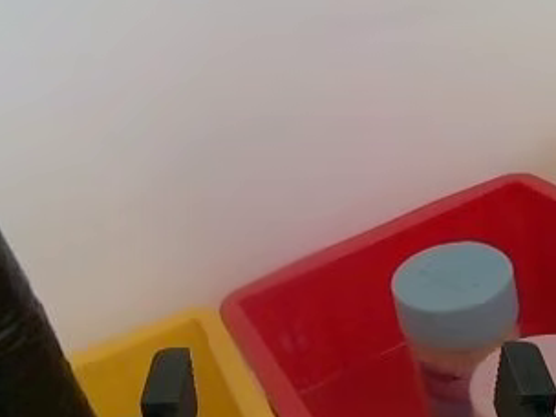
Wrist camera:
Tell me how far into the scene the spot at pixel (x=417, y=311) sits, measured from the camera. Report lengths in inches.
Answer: ~11.1 inches
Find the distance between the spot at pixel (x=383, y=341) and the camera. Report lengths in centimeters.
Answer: ~39.2 centimeters
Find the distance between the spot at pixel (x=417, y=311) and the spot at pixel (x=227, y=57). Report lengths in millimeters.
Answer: ~157 millimeters
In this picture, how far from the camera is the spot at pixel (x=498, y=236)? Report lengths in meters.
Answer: ~0.395 meters
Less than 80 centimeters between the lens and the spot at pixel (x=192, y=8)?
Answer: yes
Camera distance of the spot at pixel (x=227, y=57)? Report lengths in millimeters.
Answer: ~357 millimeters
